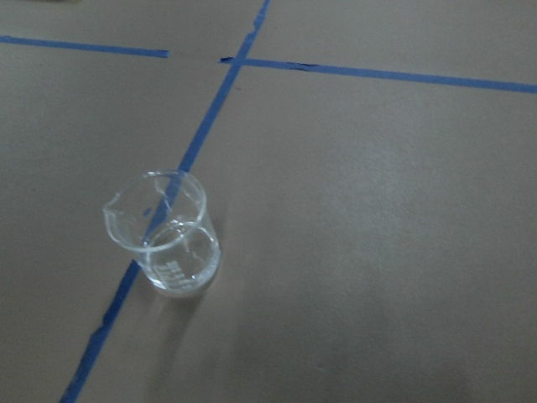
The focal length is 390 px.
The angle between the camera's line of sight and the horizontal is 55°.
